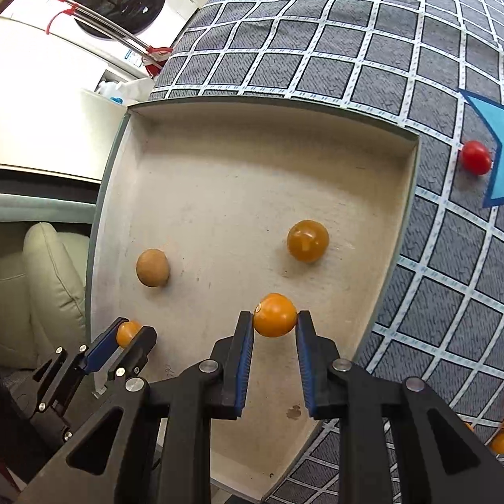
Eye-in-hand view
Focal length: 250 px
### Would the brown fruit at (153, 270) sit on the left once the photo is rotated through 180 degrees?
no

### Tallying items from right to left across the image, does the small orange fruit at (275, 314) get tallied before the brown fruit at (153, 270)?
yes

